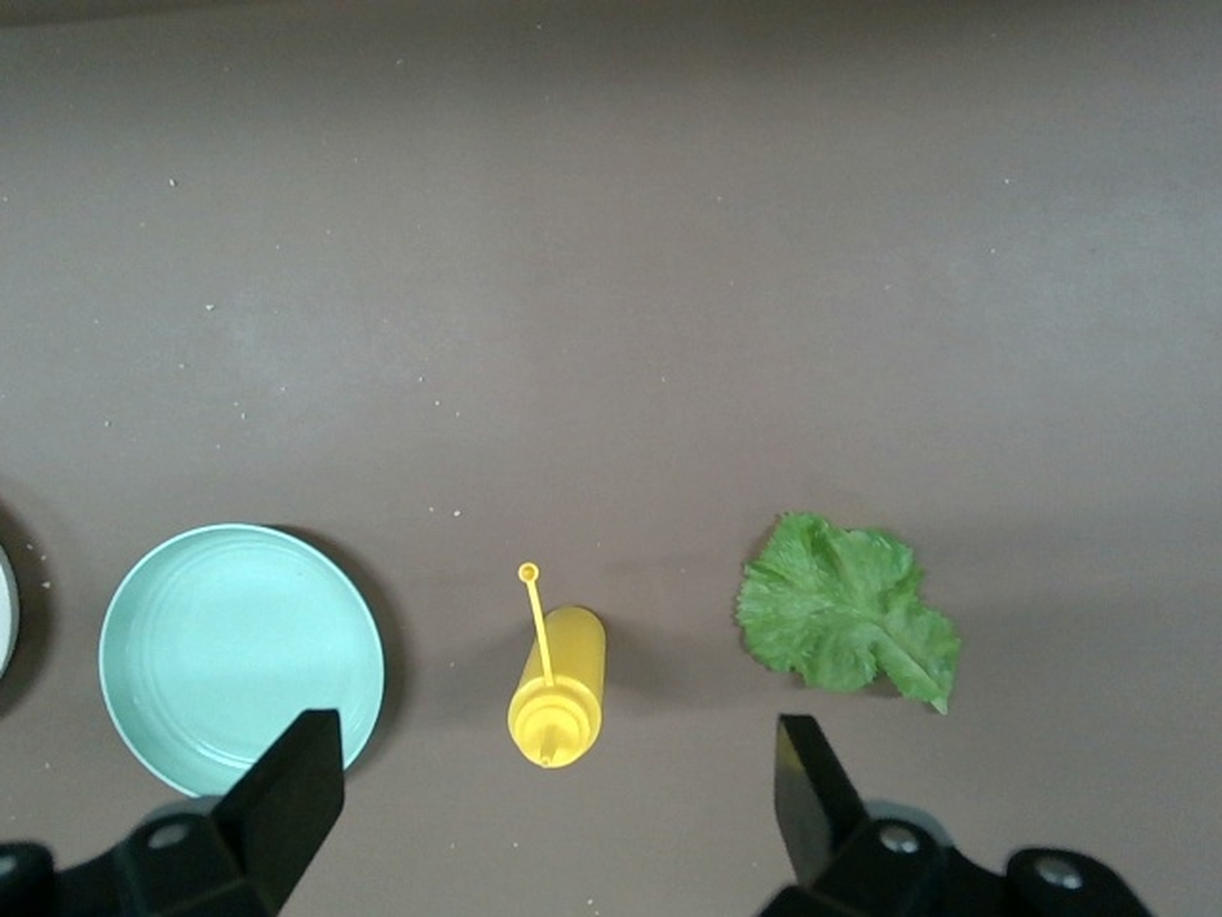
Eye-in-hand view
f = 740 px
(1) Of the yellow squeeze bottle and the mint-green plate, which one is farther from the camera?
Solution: The mint-green plate.
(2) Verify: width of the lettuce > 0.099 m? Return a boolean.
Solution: True
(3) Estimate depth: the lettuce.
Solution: 0.496 m.
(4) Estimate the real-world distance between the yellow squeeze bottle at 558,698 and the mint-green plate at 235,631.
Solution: 0.286 m.
